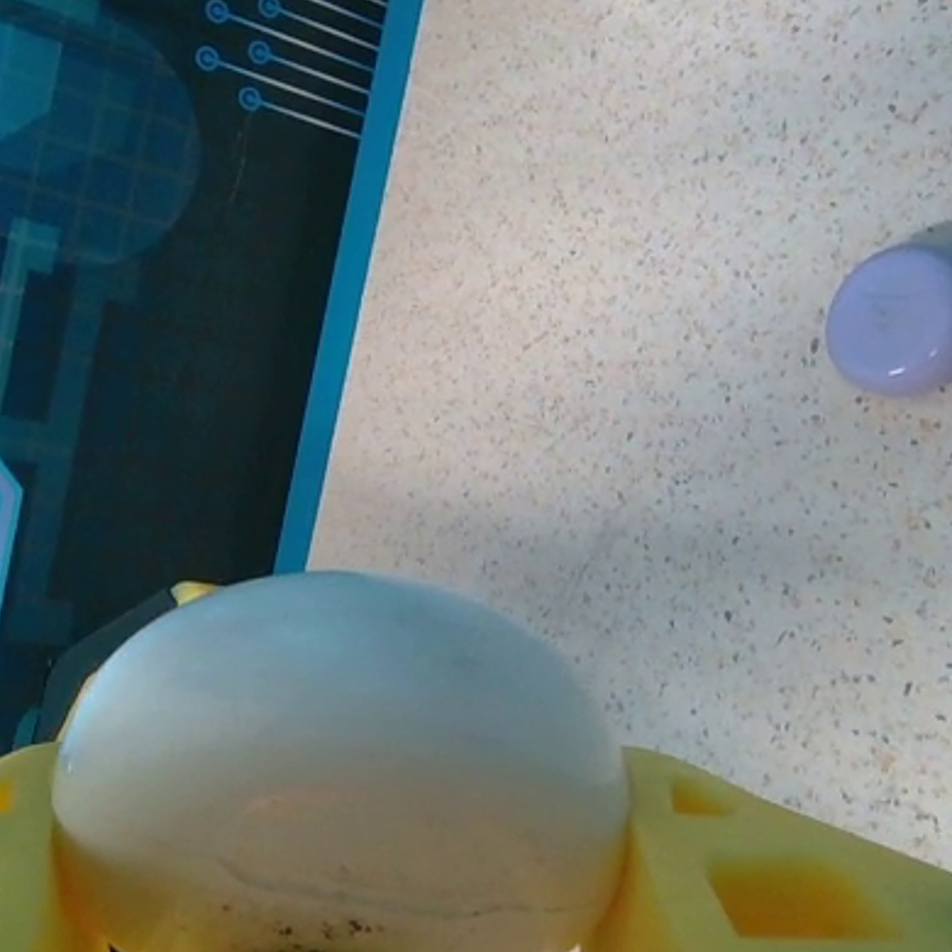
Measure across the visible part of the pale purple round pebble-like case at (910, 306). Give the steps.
Real span ≈ 5.0 cm
Edges: (910, 240), (910, 396)
Span in the image = 396 − 240 = 156 px
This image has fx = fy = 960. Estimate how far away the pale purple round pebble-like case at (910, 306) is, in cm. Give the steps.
Depth = focal length × real span / span in the image = 960 × 5.0 / 156 = 30.8 cm
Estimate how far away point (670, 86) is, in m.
0.44
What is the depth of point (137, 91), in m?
0.70
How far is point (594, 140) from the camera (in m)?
0.49
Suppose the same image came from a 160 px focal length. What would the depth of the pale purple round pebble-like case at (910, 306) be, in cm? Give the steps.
Depth = focal length × real span / span in the image = 160 × 5.0 / 156 = 5.1 cm
